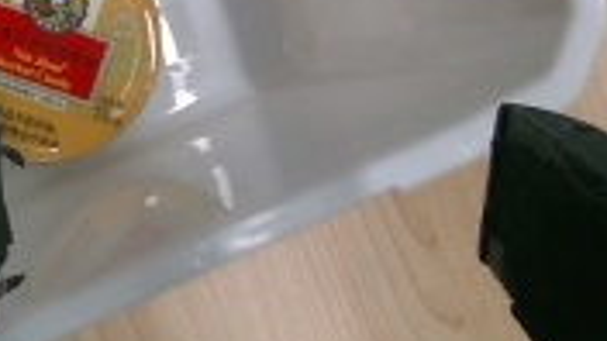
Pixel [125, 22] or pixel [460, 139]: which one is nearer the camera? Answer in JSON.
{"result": "pixel [460, 139]"}

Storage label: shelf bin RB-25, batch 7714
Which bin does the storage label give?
RB-25

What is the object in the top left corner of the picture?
It is a round gold candy tin with a red label.

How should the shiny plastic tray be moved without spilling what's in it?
Hold it by its rim and keep it level while moving it slowly.

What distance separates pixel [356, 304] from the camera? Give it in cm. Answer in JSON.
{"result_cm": 28.0}

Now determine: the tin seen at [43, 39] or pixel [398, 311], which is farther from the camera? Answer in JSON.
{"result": "pixel [398, 311]"}

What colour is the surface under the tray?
Light brown

